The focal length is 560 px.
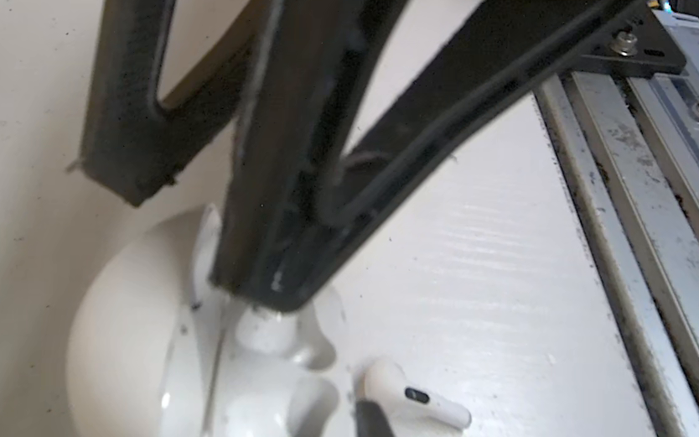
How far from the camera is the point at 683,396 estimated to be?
210 millimetres

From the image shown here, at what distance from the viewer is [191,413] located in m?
0.072

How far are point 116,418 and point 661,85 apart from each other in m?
0.327

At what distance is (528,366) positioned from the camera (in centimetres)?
20.9

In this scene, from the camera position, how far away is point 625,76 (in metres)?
0.321

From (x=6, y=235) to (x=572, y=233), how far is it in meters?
0.223

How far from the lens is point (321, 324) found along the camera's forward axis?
0.284ft

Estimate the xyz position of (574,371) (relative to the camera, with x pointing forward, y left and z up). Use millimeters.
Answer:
(210, -73, -45)

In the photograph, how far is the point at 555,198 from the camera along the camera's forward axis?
10.15 inches

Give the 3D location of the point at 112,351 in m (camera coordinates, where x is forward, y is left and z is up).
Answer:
(0.071, 0.030, -0.015)

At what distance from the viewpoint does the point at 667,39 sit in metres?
0.335

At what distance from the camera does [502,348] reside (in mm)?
211

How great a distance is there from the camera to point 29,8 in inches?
11.24

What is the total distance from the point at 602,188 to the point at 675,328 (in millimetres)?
59

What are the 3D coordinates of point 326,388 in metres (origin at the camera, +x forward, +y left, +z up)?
(0.082, 0.004, -0.021)
